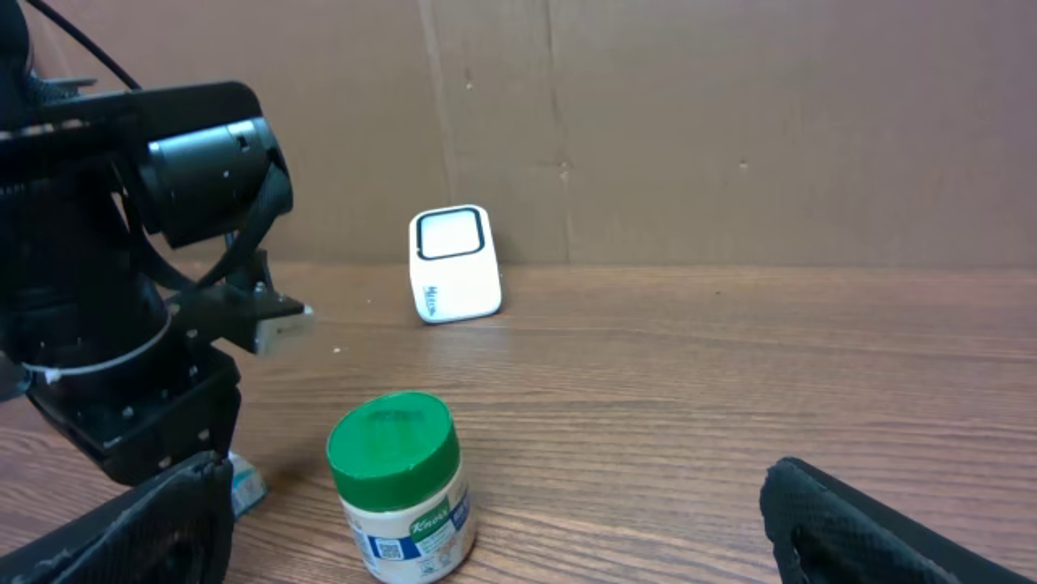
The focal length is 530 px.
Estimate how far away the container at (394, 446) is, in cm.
25.6
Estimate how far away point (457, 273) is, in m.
0.536
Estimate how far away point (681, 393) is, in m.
0.401
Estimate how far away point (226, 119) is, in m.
0.238
